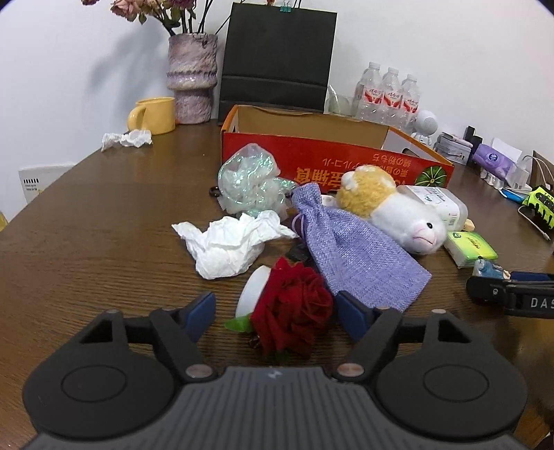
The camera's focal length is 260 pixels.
**Roughly how much farther back than the spot at (x=231, y=294) is the spot at (x=247, y=107)?
Options: 16.2cm | 27.0cm**
27.0cm

**Guess how far the spot at (x=151, y=75) is from the lens.
Options: 59.2cm | 122.5cm**
59.2cm

**How far does the camera sit from the spot at (x=284, y=73)?
Options: 52.5cm | 115.5cm**
52.5cm

**Find how much deeper the spot at (x=251, y=84) is than the spot at (x=464, y=199) in this image.
Options: 13.7cm | 6.2cm**
13.7cm

**Does the spot at (x=181, y=37) lie beyond 20cm of the camera?
Options: Yes | No**
Yes

